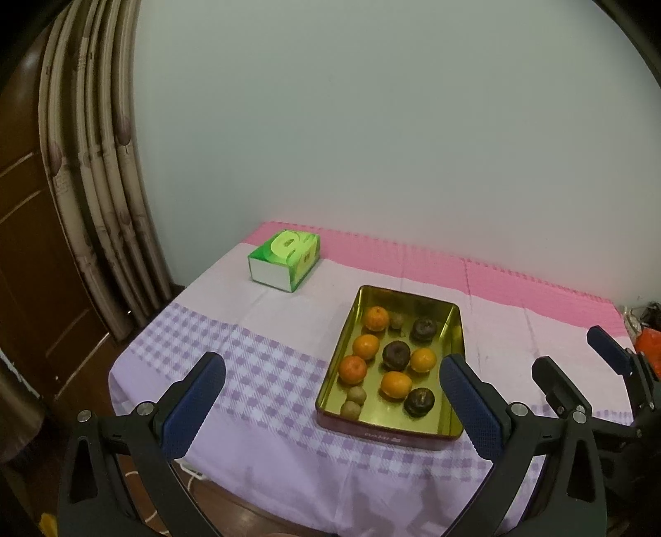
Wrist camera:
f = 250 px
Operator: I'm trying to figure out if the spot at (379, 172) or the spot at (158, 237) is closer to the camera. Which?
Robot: The spot at (379, 172).
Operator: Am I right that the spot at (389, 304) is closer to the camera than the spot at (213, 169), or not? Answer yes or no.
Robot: yes
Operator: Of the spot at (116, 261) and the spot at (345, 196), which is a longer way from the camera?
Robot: the spot at (116, 261)
